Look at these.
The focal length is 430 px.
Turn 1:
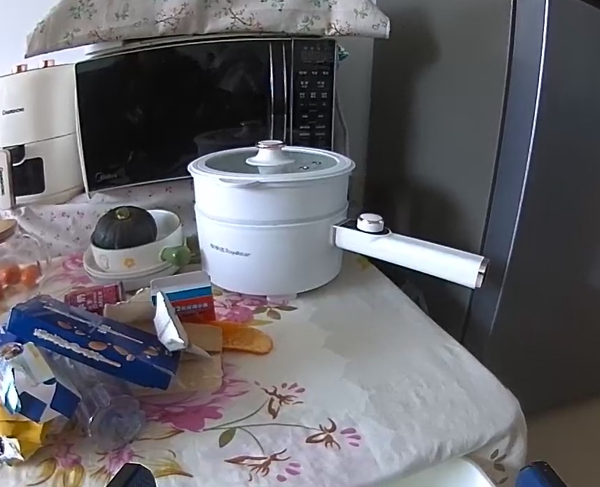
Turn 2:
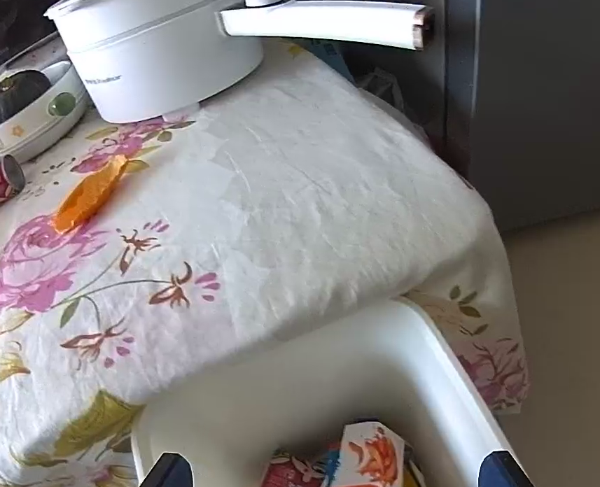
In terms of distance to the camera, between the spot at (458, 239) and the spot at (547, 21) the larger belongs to the spot at (547, 21).
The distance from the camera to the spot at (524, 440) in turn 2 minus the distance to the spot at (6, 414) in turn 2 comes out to nineteen centimetres.
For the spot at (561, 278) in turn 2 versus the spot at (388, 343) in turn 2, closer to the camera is the spot at (388, 343) in turn 2.
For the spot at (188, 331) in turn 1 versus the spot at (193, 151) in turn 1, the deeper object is the spot at (193, 151) in turn 1.
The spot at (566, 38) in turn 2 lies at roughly thirty-seven centimetres from the camera.
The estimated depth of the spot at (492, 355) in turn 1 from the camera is sixty-two centimetres.
